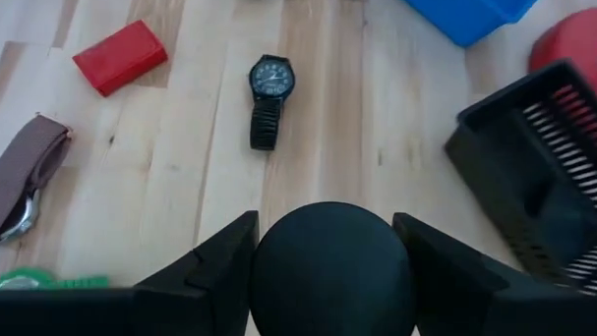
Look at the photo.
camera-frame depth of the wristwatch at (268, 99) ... 25.0 centimeters
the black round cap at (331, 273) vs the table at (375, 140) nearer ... the black round cap
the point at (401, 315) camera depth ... 7.5 centimeters
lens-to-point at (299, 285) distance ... 7.7 centimeters
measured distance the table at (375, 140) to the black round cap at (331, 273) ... 20.6 centimeters
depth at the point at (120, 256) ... 22.5 centimeters
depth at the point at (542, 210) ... 25.0 centimeters
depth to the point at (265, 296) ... 7.7 centimeters
